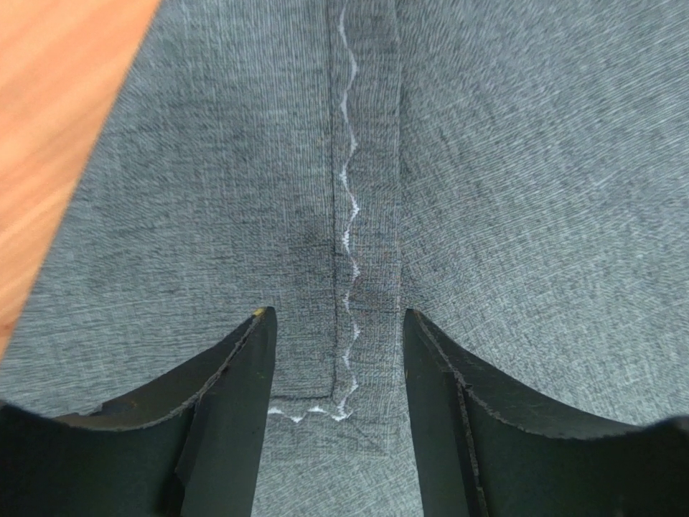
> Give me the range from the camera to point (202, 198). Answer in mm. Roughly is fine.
165 millimeters
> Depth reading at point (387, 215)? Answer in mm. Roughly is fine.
170 millimeters
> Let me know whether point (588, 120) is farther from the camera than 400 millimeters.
no
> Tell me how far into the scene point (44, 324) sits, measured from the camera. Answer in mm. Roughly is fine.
170 millimeters
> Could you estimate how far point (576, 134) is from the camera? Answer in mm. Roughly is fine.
169 millimeters
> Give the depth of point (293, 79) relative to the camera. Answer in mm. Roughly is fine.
160 millimeters
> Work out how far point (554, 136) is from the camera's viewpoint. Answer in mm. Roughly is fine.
169 millimeters
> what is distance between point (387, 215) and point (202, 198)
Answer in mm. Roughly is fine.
67 millimeters
